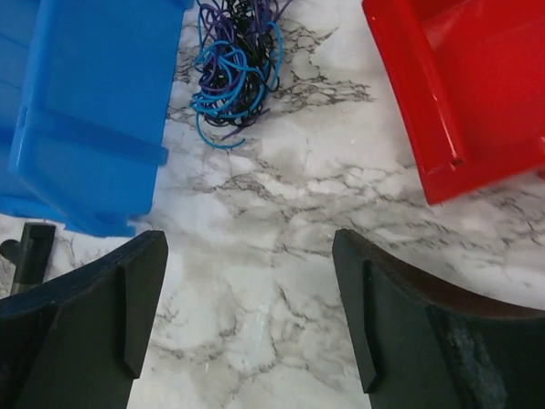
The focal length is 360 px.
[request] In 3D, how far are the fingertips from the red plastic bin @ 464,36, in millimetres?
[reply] 164mm
